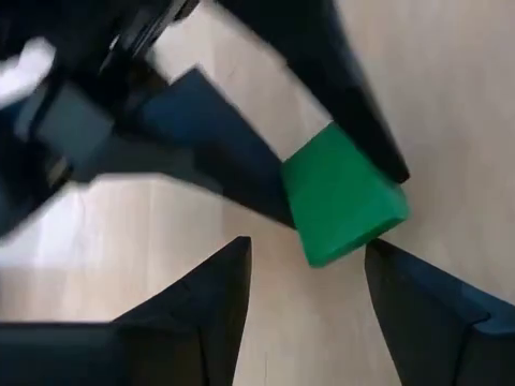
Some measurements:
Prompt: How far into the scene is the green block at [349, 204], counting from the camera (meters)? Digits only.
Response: 0.096

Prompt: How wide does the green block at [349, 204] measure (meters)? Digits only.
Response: 0.028

